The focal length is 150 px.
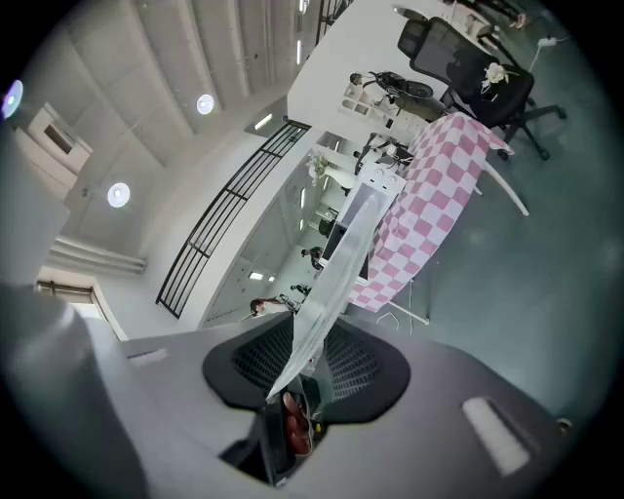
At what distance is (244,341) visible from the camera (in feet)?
0.20

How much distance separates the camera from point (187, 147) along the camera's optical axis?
9.727 feet

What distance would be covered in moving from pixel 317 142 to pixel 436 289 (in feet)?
13.61

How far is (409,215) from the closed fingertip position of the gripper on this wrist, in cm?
66.6

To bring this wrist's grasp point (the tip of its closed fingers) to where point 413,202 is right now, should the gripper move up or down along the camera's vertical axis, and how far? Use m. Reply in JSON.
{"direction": "up", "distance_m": 0.241}

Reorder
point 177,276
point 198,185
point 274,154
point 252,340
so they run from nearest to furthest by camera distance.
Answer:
1. point 252,340
2. point 177,276
3. point 198,185
4. point 274,154

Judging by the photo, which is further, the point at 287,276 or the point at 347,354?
the point at 287,276

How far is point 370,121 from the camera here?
237.6 centimetres

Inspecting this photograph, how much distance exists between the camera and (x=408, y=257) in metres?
0.66

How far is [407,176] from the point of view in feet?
2.38

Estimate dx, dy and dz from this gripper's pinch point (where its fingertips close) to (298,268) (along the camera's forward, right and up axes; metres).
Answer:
(5.232, -0.472, -0.802)

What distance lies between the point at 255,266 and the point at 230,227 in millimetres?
1625

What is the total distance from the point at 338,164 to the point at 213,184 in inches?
124.08

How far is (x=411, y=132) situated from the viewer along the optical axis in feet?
6.66

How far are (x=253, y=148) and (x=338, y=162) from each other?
230.4 cm

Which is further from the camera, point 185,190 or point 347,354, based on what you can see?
point 185,190

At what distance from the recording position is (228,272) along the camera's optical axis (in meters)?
2.74

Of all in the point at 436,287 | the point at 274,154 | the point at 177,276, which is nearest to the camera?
the point at 436,287

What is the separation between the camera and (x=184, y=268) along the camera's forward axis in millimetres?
2606

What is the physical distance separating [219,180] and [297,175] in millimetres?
2002

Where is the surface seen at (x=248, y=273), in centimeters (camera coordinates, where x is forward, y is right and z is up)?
(386.0, -176.6, -78.2)

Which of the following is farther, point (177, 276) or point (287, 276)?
point (287, 276)

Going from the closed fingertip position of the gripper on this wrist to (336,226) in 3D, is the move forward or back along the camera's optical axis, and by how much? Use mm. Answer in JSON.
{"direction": "forward", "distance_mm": 761}

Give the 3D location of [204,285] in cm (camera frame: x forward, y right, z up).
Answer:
(246.8, -211.1, -78.4)

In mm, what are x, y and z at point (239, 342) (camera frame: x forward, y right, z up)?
(61, -36, -48)

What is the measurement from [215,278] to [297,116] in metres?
4.60

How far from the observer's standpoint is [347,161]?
3.35m
